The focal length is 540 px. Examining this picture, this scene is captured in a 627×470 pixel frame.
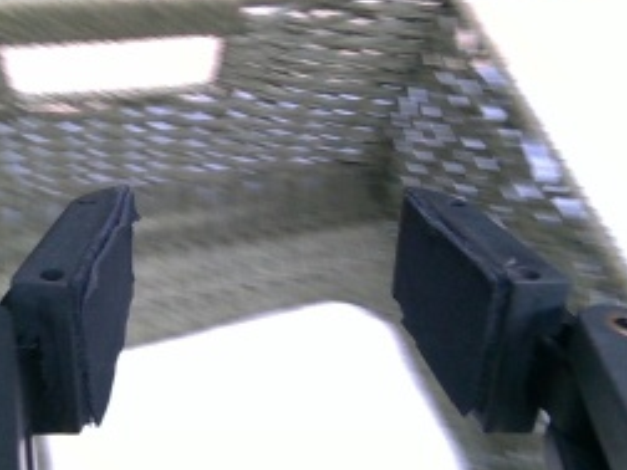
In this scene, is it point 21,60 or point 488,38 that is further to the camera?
point 21,60

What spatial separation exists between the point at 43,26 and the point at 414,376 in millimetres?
201

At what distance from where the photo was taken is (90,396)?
0.248 feet

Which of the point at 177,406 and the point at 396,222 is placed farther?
the point at 396,222

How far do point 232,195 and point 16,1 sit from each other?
139 mm

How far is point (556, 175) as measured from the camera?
0.565 ft

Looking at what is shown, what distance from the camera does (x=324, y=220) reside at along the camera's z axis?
280 millimetres

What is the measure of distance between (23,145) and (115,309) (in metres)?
0.16

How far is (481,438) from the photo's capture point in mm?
236

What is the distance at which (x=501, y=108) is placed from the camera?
0.19 meters

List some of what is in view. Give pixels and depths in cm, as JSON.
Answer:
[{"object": "cloth", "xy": [250, 419], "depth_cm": 22.0}]

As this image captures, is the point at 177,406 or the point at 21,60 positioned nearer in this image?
the point at 177,406

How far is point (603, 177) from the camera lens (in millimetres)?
348

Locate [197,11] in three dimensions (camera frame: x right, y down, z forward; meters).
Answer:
(-0.040, -0.078, 0.182)

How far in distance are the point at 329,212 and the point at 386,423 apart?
0.11m

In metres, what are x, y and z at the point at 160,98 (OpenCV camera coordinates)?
(-0.064, -0.058, 0.219)

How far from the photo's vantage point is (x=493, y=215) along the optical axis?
0.670ft

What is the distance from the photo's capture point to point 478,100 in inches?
7.91
